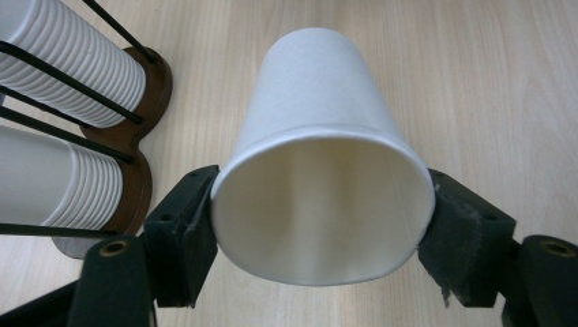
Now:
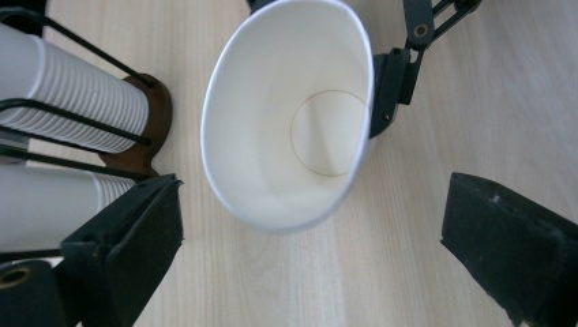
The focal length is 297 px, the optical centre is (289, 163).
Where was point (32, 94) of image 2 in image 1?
[13, 39]
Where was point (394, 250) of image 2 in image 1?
[402, 275]
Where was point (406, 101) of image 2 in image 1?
moved
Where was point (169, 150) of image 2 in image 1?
[162, 133]
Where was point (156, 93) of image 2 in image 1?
[156, 70]
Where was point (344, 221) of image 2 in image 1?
hidden
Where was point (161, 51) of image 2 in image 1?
[169, 27]
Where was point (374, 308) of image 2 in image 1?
out of view
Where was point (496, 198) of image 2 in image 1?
on the gripper
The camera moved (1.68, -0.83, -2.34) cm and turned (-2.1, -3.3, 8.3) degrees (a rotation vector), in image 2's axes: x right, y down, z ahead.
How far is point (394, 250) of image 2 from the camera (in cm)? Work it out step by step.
Match in image 1: (402, 275)
Lens distortion: small
Corrected for the turn = (402, 275) rotated by (2.1, 3.3, -8.3) degrees = (435, 247)
Parallax in x = 435 - 394 = 41 px
Pixels from centre = 435 - 289 = 146 px
Depth = (focal length * move right - pixels from centre * move ahead) / parallax = (297 * 1.68 - 146 * (-2.34)) / 41 = (498.96 - (-341.64)) / 41 = 840.6 / 41 = 20.5 cm
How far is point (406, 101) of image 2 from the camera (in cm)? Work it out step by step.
Match in image 1: it moved, so can't triangulate
Depth by eye ≈ 12.6 cm
